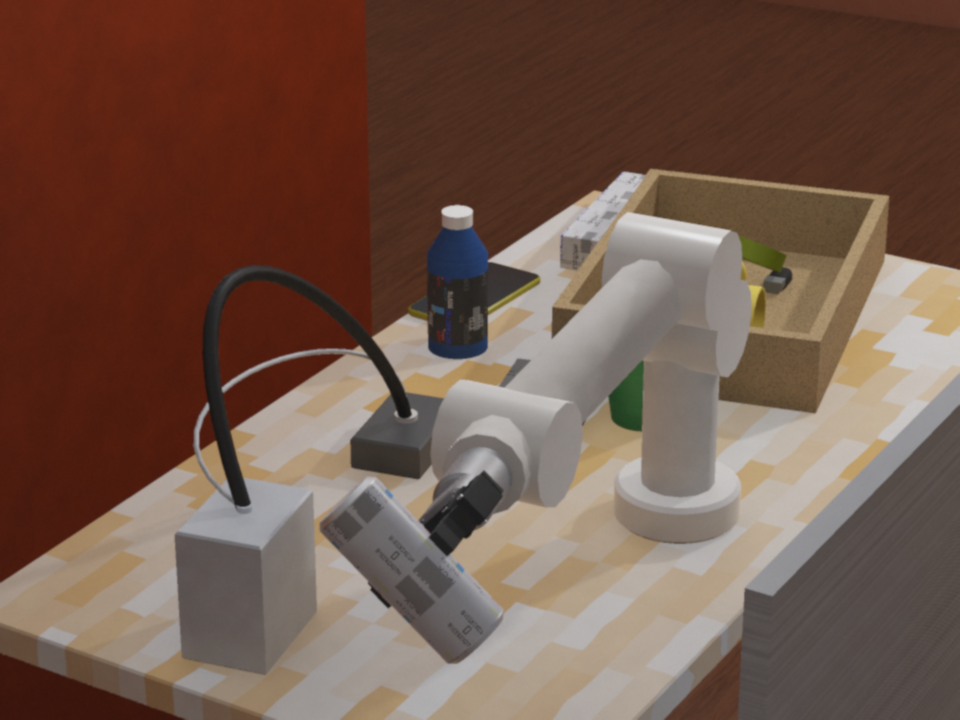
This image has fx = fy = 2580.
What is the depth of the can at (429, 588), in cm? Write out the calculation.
True span ≈ 13.4 cm
Opposite edges: (343, 499), (481, 642)
Span in pixels = √((481 − 343)² + (642 − 499)²) = 199 px
Distance from the camera = focal length × true span / span in pixels = 2580 × 13.4 / 199 = 173.7 cm
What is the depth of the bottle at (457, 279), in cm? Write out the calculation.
True span ≈ 15.1 cm
Opposite edges: (457, 206), (457, 358)
Span in pixels = 358 − 206 = 152 px
Distance from the camera = focal length × true span / span in pixels = 2580 × 15.1 / 152 = 256.3 cm
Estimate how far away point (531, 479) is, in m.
1.951
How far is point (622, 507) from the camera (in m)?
2.226
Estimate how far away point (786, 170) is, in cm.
518.3
